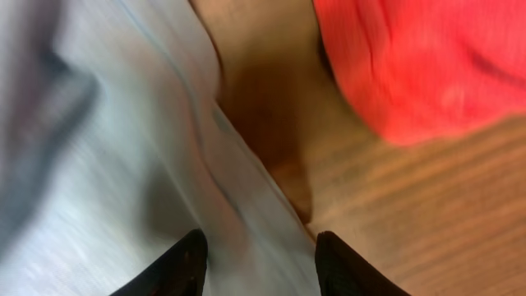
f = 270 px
- lateral delta fingertips to the red garment at (426, 54)
Use cm.
- right 5.2 cm
- Along the gripper frame's vertical axis, how far is the red garment at (426, 54) from where the gripper points, in cm?
- up 6.3 cm
- Report the distance the red garment at (426, 54) lies ahead of the fingertips along the gripper's heading. Use cm.
- approximately 1.6 cm
